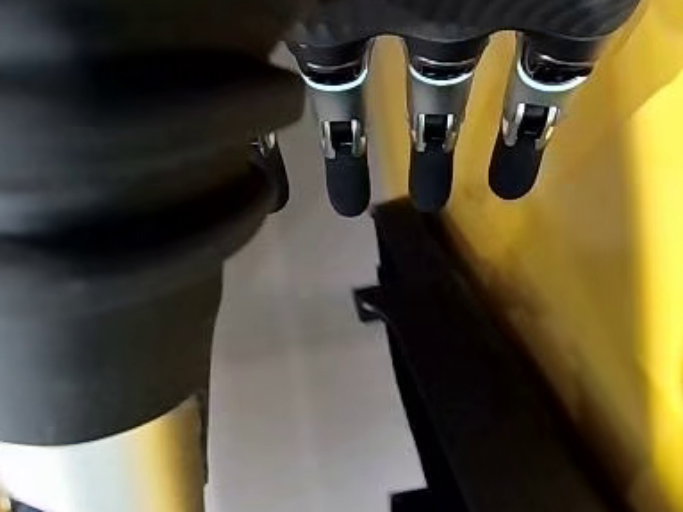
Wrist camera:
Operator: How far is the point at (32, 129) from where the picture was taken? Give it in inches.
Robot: 1.8 in.
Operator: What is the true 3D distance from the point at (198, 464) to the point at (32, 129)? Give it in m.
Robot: 0.053 m.
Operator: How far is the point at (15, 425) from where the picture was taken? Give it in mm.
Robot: 65 mm.
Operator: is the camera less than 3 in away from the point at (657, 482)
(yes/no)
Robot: No.
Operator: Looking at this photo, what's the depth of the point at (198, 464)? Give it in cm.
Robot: 8.2 cm.
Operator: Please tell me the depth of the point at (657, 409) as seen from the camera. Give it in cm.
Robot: 13.9 cm.
